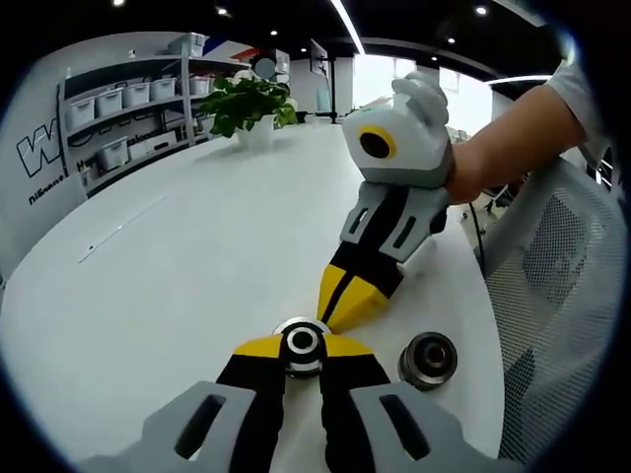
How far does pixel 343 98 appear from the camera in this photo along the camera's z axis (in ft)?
14.237

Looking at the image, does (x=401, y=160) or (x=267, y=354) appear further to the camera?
(x=401, y=160)

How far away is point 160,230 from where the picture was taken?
0.264 meters

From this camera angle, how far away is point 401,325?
0.146 metres

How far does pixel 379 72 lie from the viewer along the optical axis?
12.148 ft

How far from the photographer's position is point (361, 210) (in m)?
0.171

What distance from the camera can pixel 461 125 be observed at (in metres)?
3.632

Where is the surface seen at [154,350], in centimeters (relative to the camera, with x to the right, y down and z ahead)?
(-12.8, 9.0, 11.7)

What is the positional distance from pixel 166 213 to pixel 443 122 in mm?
406

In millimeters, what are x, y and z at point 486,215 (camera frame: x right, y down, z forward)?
(2198, -312, 1915)

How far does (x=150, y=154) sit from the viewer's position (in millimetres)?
1510

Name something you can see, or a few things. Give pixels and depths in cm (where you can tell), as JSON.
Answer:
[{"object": "potted plant", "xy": [247, 99], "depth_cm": 55.8}, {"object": "mesh chair", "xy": [562, 277]}]

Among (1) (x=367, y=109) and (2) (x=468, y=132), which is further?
(2) (x=468, y=132)

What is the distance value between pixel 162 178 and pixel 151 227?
347mm

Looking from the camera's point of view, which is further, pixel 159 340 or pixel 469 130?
pixel 469 130

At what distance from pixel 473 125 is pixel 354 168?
223.09 inches

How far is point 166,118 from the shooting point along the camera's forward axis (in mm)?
1858

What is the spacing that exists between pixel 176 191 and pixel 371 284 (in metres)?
0.453
